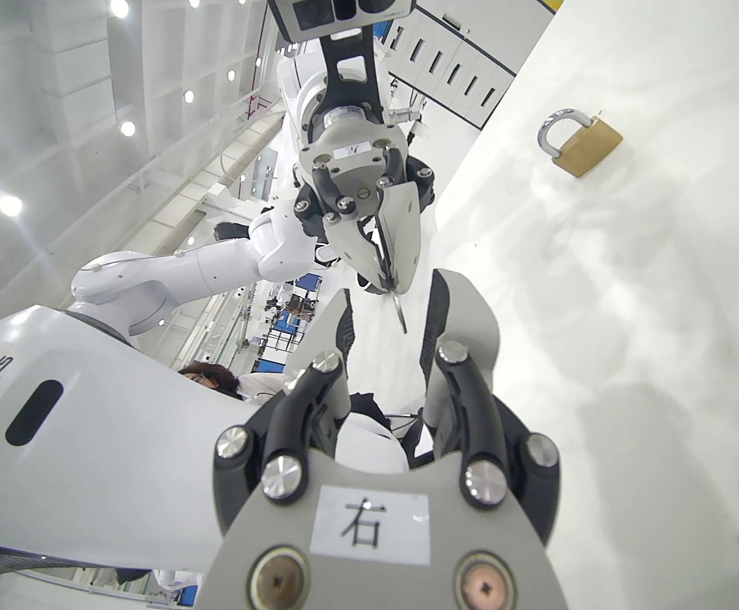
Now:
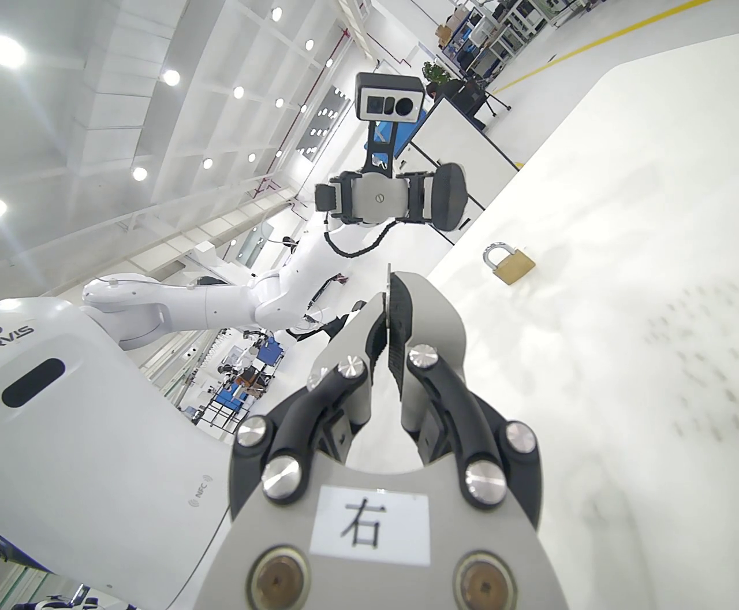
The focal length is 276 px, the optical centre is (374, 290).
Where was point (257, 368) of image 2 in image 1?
[301, 296]
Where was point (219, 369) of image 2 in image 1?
[268, 303]
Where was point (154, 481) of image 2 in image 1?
[197, 465]
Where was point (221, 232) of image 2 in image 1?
[228, 170]
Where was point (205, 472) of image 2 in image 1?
hidden
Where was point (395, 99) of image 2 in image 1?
out of view
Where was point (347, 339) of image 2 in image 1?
moved
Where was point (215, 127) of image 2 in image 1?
[183, 49]
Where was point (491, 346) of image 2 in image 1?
[555, 274]
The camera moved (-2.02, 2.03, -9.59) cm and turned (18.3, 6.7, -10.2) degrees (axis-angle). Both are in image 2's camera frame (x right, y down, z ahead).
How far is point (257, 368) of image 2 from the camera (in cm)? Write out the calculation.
Match in image 1: (301, 296)
Lens distortion: small
Without the rotation = (301, 296) rotated by (-18.3, -6.7, 10.2) degrees = (252, 372)
Parallax in x = 252 − 257 = -5 px, too small to triangulate
Depth by eye ≈ 508.9 cm
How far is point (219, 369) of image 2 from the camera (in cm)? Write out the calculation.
Match in image 1: (268, 303)
Lens distortion: small
Without the rotation = (268, 303) rotated by (-18.3, -6.7, 10.2) degrees = (212, 374)
Parallax in x = 212 − 219 = -7 px, too small to triangulate
Depth by eye ≈ 493.4 cm
